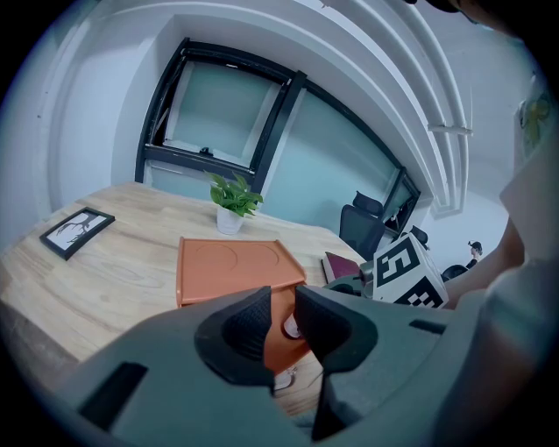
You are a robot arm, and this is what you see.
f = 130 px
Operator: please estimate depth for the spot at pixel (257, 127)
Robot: About 926 mm.
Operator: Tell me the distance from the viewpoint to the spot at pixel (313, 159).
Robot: About 1077 mm.
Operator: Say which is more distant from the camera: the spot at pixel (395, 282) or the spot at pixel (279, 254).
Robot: The spot at pixel (279, 254).
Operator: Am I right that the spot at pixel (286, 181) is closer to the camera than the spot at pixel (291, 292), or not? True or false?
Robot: False.
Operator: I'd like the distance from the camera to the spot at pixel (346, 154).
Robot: About 1131 mm.
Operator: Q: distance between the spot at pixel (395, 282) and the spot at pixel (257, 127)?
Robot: About 1212 mm.
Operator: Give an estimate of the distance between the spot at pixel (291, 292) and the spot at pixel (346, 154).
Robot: About 1339 mm.
